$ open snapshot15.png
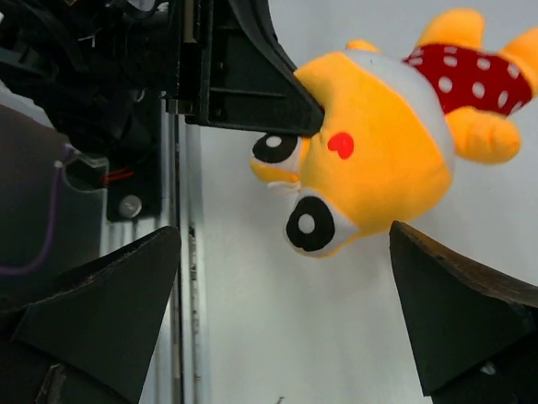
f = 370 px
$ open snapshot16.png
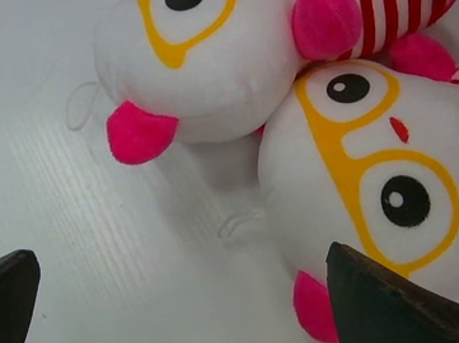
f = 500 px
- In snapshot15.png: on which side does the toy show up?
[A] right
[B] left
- [A] right
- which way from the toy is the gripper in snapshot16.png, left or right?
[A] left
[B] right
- [A] left
